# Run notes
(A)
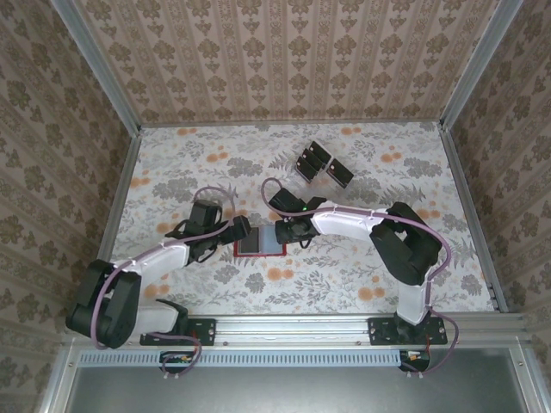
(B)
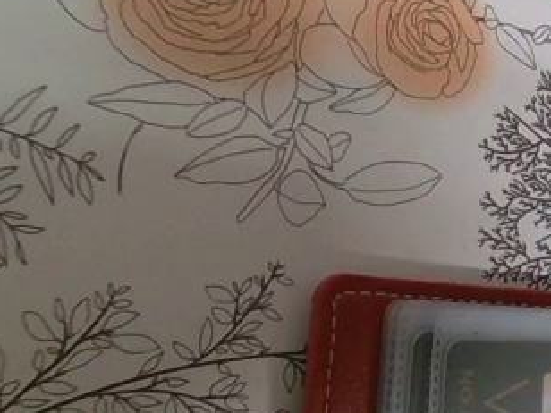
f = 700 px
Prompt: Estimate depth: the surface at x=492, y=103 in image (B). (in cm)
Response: 14.0

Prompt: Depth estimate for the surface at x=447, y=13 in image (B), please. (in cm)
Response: 13.8

